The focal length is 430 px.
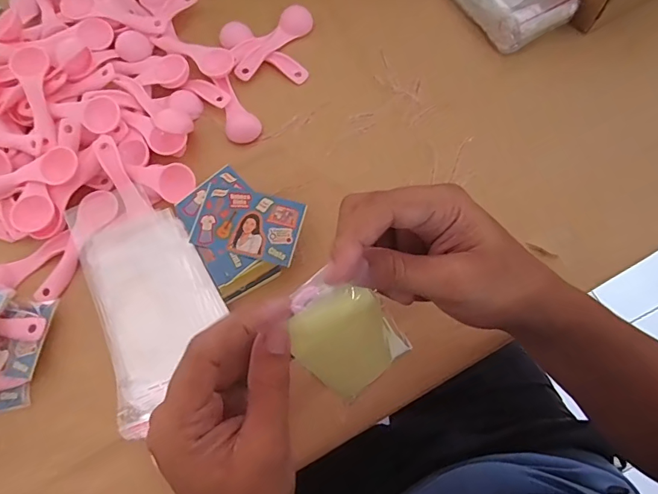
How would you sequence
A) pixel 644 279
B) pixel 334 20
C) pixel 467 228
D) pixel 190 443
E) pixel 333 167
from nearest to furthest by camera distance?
pixel 190 443, pixel 467 228, pixel 333 167, pixel 334 20, pixel 644 279

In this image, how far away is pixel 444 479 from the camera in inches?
16.83

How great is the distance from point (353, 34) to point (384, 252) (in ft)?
1.109

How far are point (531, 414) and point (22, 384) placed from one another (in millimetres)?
523

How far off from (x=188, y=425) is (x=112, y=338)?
18.2cm

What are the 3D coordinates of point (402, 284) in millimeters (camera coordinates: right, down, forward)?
(41, 21, 240)

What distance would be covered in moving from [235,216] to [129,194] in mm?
107

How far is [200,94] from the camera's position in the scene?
44.3cm

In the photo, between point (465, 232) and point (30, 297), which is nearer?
point (465, 232)

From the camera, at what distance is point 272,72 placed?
459 millimetres

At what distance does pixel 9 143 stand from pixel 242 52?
0.248 m

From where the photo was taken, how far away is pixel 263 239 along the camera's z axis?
0.368 meters

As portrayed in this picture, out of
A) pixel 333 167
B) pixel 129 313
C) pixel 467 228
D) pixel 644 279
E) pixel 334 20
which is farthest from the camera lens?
pixel 644 279

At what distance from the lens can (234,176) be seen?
0.388 meters

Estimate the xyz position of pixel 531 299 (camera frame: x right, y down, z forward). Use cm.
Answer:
(12.4, 3.2, 26.1)

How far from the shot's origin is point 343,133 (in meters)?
0.429

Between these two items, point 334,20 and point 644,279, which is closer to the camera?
point 334,20

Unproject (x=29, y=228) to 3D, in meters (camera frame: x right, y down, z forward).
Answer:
(-0.268, -0.017, 0.383)

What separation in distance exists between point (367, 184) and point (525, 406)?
0.332 metres

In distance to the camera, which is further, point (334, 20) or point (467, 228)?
point (334, 20)

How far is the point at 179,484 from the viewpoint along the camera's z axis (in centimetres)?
21.3

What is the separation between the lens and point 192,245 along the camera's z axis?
0.371m

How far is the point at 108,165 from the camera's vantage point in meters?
0.395
